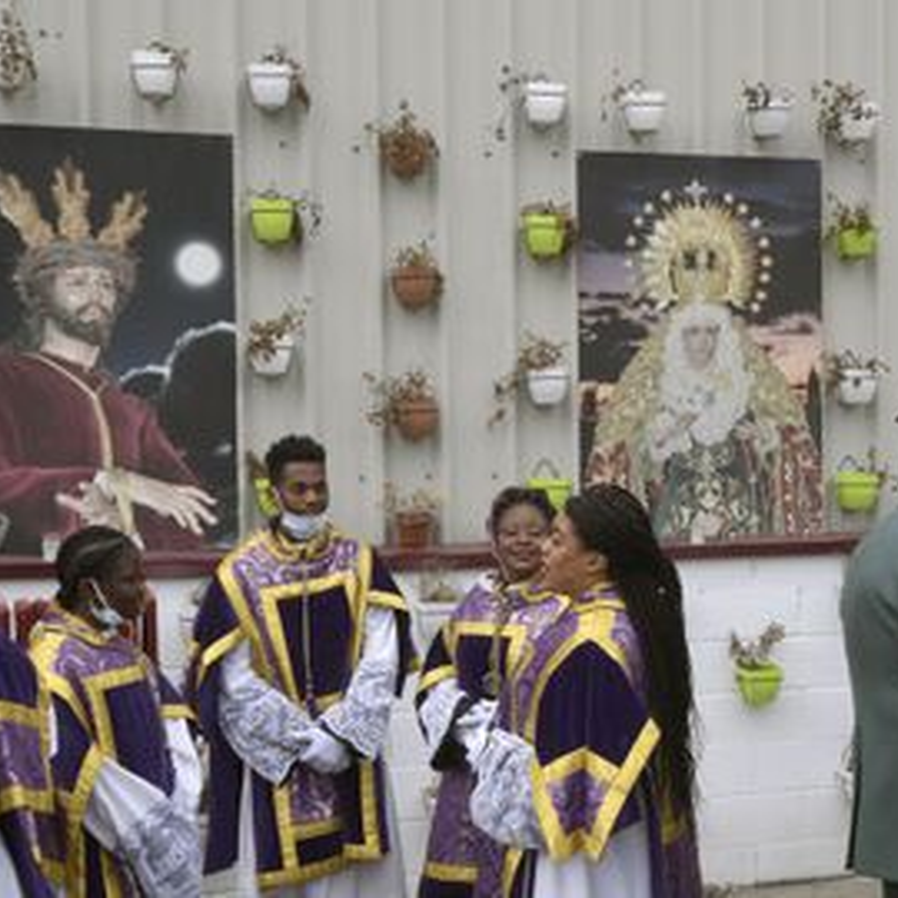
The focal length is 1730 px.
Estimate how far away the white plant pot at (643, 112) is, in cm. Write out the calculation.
Endpoints: (620, 103), (667, 103)
Actual size ≈ 21.6 cm
Size in the image = 667 - 620 = 47 px
Distance = focal length * actual size / size in the image = 1730 * 21.6 / 47 = 795.1 cm
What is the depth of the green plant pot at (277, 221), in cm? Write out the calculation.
Endpoints: (273, 195), (273, 247)
Actual size ≈ 22.1 cm
Size in the image = 247 - 195 = 52 px
Distance = focal length * actual size / size in the image = 1730 * 22.1 / 52 = 735.2 cm
